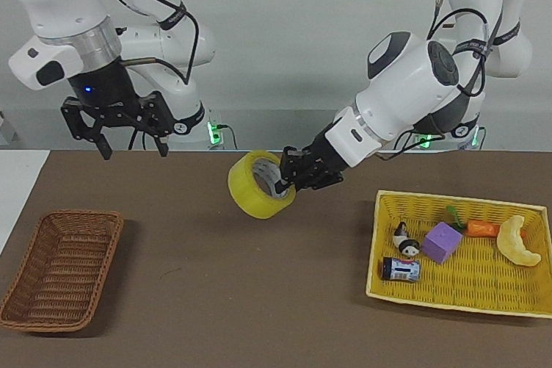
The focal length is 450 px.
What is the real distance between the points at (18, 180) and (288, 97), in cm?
104.8
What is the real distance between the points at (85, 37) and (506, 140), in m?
1.94
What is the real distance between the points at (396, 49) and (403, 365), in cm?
58.5
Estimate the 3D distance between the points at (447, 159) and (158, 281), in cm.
81.2
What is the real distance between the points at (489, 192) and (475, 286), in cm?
29.7
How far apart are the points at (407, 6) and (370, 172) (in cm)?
73.7
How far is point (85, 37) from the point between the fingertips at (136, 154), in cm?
21.3
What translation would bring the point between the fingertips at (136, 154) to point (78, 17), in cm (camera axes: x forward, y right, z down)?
-19.8, 1.2, -12.1
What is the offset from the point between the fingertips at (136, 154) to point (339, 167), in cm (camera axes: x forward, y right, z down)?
1.3, 32.1, 1.9
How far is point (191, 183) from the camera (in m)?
1.18
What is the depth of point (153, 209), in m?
1.12
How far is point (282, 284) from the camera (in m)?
1.00
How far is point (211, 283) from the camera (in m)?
1.00
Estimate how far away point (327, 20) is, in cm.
160.3
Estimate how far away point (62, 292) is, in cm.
96.7
